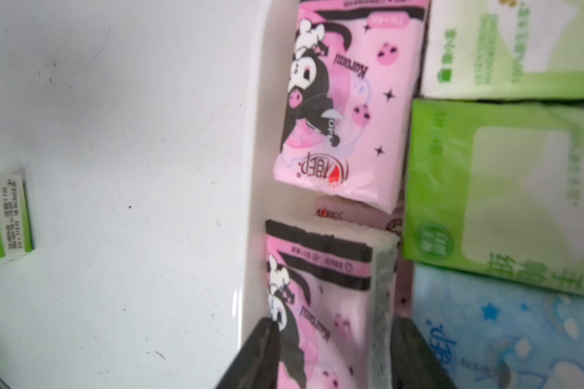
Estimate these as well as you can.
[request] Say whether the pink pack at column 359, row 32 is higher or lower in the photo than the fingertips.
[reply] higher
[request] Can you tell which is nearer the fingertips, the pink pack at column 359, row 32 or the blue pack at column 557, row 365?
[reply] blue pack
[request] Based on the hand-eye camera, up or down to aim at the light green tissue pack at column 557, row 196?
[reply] up
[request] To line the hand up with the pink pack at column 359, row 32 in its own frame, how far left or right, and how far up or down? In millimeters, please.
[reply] 11 right / 76 up
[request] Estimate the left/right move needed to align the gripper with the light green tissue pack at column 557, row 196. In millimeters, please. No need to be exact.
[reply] 62 right
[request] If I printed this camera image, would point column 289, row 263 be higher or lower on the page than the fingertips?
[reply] higher
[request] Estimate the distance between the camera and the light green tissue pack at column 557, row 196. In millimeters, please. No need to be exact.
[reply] 85
